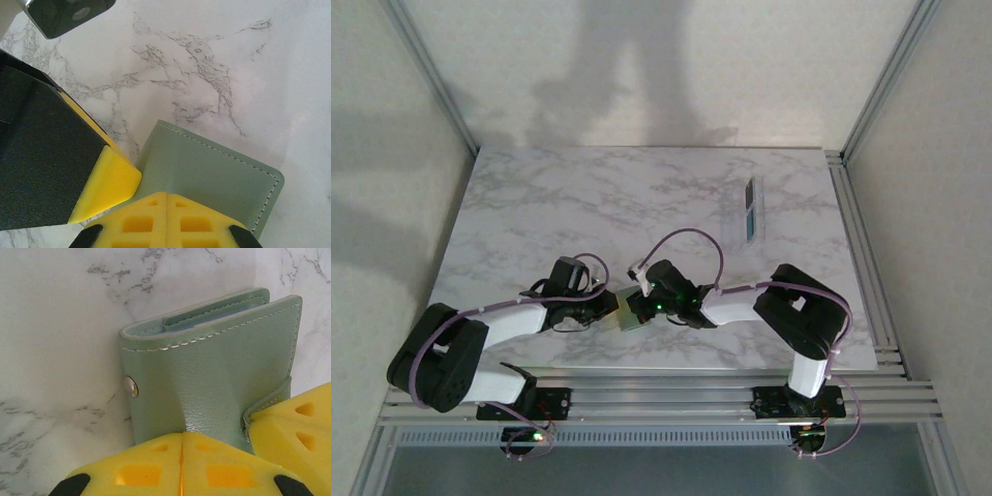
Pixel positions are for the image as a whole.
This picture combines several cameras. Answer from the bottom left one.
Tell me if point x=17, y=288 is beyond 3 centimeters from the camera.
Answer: yes
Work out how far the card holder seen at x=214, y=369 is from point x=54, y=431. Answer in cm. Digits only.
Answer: 5.0
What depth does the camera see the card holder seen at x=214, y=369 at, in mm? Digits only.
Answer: 87
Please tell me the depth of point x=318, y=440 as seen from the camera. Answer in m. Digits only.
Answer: 0.084
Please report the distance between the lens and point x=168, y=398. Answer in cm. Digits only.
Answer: 8.2
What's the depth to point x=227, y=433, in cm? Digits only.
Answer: 10.3
